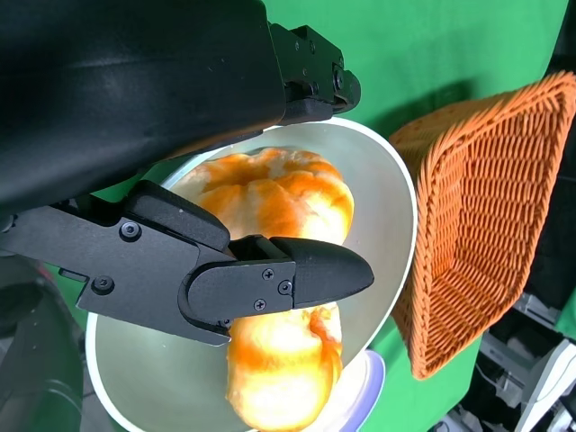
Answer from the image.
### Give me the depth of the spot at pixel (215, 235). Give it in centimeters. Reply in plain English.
The spot at pixel (215, 235) sits 10.5 cm from the camera.

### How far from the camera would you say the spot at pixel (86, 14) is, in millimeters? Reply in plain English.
Seen from the camera, the spot at pixel (86, 14) lies at a depth of 61 mm.

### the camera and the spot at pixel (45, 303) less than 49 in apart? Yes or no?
yes

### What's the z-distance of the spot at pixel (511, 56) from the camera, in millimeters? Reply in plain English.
The spot at pixel (511, 56) lies at roughly 371 mm from the camera.

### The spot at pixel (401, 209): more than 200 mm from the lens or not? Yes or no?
yes

